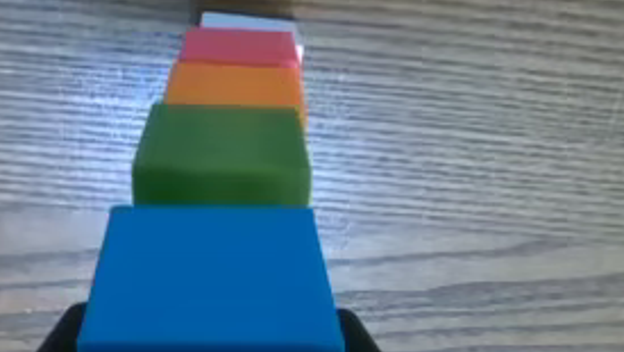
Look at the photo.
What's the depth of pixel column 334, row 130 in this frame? Roughly 21.7 cm.
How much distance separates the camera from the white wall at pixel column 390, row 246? I don't see a white wall.
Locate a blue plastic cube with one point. column 209, row 300
